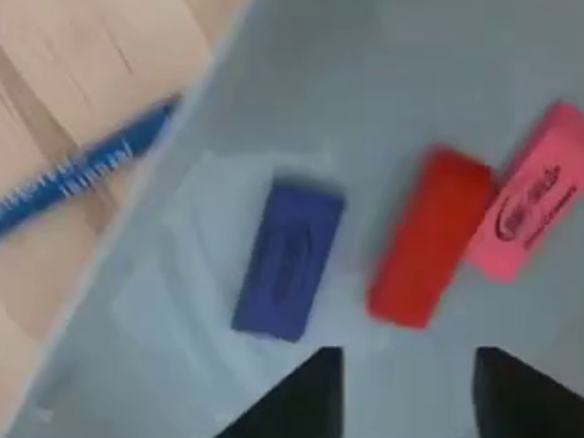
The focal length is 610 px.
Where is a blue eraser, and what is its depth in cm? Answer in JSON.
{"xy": [287, 257], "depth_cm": 17.2}
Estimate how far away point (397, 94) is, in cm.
16.3
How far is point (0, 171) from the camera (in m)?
0.163
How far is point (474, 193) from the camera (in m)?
0.168
